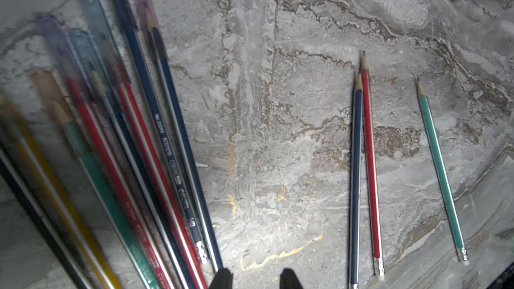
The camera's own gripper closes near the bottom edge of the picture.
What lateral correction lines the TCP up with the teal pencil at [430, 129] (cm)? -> Right: 16.3cm
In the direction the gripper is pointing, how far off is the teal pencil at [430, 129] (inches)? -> 5.7in
